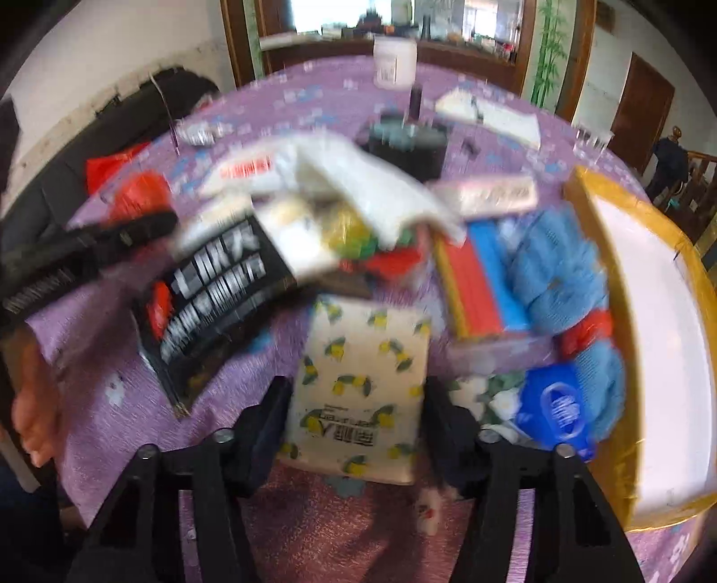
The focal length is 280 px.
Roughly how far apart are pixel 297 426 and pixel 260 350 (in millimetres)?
46

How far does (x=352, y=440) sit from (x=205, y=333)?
0.247 ft

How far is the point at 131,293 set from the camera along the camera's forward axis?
146 mm

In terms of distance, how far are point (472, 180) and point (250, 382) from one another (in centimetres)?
16.2

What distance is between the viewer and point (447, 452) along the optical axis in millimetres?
71

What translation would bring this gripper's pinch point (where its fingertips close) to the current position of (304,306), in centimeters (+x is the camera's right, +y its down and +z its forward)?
(-2.6, -3.8, 0.6)

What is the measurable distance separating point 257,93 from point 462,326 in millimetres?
569

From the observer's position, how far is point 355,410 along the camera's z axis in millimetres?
93

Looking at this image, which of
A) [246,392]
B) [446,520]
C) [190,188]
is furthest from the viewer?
[190,188]

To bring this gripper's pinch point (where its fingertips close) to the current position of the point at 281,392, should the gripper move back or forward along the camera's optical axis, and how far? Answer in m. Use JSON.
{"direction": "back", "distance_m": 0.035}

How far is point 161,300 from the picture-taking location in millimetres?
107

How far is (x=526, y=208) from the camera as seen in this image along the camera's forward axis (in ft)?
0.486

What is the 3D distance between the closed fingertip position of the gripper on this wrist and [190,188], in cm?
23.9

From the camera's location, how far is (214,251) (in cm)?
10.9

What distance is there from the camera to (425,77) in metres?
0.433

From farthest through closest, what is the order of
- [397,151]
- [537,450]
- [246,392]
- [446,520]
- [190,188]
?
[190,188], [397,151], [246,392], [446,520], [537,450]

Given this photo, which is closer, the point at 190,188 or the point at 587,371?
the point at 587,371

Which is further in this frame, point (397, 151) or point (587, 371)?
point (397, 151)

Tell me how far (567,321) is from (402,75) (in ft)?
1.799

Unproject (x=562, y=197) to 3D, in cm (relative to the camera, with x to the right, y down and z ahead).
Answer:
(21.3, -11.5, 20.4)

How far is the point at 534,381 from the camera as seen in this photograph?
0.093 meters

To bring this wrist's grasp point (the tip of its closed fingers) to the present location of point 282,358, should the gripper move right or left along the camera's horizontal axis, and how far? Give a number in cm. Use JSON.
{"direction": "left", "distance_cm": 3.4}

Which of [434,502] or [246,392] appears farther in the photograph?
[246,392]

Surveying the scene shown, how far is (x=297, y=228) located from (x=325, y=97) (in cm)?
40.2

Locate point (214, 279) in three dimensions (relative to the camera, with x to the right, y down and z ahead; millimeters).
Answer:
(-60, -13, 107)

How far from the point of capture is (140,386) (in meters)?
0.113

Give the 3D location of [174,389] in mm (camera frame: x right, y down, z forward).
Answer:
(-86, 38, 108)
